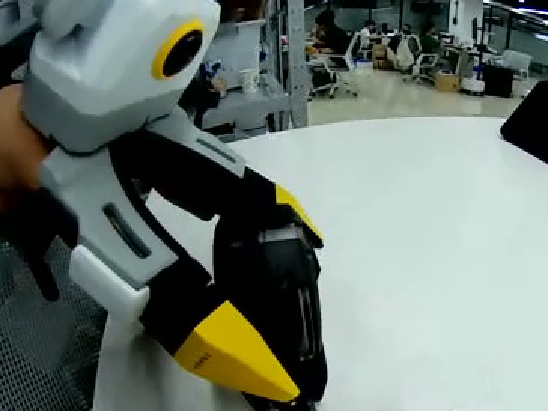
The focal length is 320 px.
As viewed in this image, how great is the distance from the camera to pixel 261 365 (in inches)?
4.26

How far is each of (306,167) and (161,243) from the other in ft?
0.923

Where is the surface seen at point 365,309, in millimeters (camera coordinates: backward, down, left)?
(-191, 66, -57)

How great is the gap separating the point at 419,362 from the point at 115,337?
0.692ft

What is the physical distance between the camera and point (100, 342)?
0.209 metres

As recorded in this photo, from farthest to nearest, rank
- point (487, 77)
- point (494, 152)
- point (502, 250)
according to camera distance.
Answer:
point (487, 77) > point (494, 152) > point (502, 250)

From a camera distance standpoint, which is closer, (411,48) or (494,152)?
(494,152)

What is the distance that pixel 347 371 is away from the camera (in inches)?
6.12

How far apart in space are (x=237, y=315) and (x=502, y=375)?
15.1 cm

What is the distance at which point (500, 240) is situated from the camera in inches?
8.85

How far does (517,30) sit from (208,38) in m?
6.102

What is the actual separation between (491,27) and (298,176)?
18.884ft

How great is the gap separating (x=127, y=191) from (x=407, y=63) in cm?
489.9

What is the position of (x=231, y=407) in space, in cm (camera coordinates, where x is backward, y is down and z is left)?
(-14.9, 10.6, 2.9)

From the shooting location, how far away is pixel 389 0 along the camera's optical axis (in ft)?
14.972

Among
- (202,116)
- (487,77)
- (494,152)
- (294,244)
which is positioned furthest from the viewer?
(487,77)

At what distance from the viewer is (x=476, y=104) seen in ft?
10.071

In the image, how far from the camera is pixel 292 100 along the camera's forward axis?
95.2cm

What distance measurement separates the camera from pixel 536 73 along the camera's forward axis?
3764mm

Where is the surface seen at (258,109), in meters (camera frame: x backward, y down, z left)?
(-0.958, -0.296, 0.058)

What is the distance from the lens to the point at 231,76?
110.0 cm

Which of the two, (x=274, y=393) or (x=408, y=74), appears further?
(x=408, y=74)

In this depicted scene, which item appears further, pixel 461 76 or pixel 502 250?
pixel 461 76
